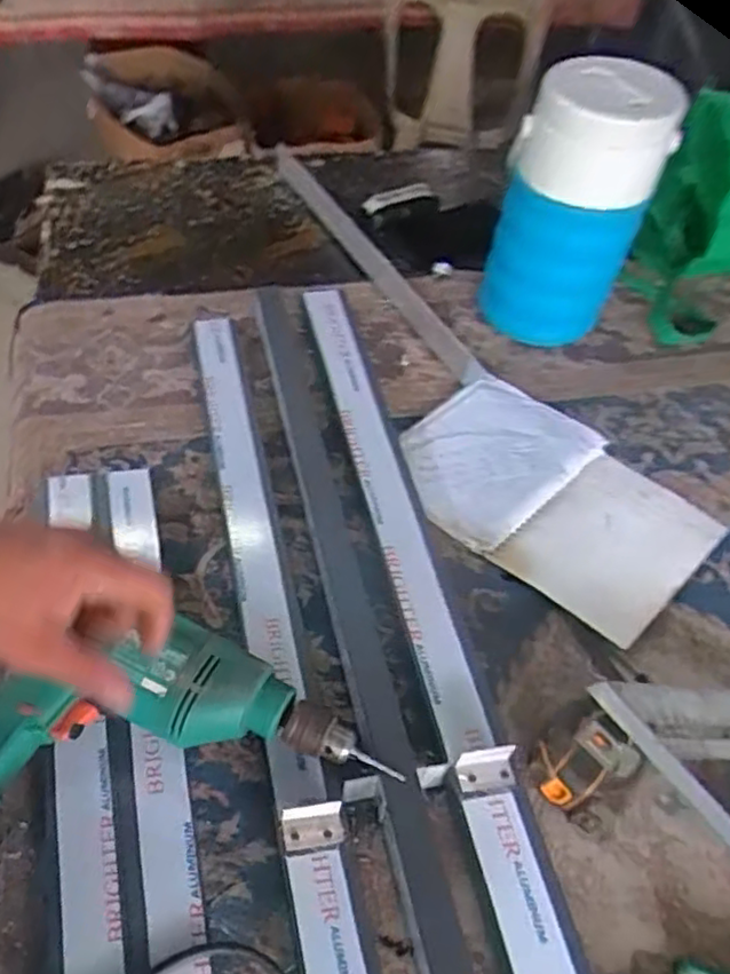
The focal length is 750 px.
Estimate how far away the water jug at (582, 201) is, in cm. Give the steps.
Edges: (634, 60), (508, 338)
Physical size ≈ 32.6 cm
Apparent size = √((634 − 508)² + (338 − 60)²) = 305 px
Distance = focal length × physical size / apparent size = 750 × 32.6 / 305 = 80.2 cm
